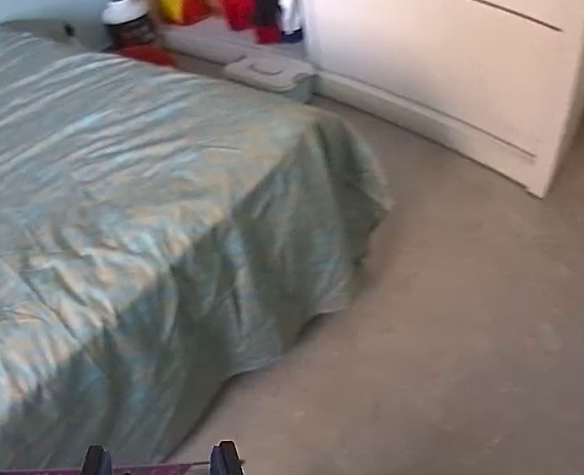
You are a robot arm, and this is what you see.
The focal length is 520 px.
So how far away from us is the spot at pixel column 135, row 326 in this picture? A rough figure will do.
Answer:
703 millimeters
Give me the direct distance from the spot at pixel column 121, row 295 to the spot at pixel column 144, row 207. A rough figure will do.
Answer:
148 millimeters
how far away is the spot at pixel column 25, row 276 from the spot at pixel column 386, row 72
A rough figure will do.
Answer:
1232 millimeters
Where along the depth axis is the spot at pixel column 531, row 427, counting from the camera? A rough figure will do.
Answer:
954 millimeters
